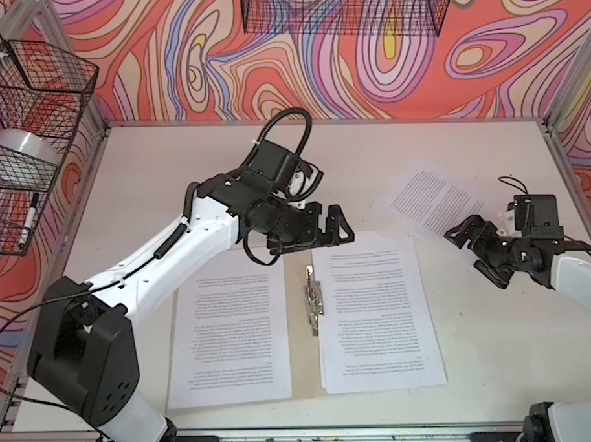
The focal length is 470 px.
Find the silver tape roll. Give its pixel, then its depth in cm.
(17, 157), 71.1 cm
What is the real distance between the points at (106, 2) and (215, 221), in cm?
69.5
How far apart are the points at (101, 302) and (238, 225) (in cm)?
18.0
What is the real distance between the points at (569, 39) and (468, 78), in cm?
23.7
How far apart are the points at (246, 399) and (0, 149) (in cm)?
56.3
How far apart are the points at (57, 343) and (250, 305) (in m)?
0.500
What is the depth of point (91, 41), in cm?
106.9
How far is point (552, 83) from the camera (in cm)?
121.2
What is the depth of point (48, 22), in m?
1.014
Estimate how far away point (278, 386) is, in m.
0.824
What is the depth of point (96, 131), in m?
1.248
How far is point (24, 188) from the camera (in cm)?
76.6
